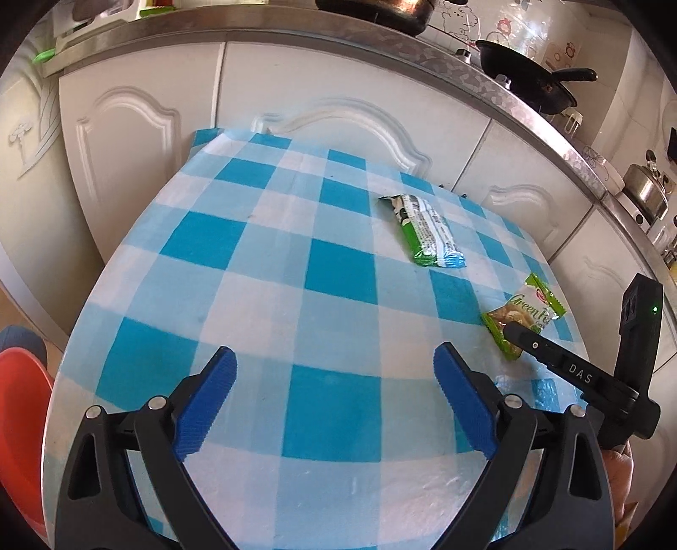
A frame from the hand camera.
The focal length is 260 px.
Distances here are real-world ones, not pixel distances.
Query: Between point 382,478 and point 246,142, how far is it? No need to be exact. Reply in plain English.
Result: My estimate is 38 cm.
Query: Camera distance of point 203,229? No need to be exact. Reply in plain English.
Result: It's roughly 19 cm from the lens.
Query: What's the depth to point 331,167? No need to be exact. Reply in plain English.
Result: Estimated at 31 cm.
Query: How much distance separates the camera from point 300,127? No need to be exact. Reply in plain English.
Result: About 33 cm.
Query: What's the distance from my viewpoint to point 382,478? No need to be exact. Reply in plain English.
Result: Depth: 11 cm.
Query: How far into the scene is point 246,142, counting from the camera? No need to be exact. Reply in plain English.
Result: Approximately 31 cm.
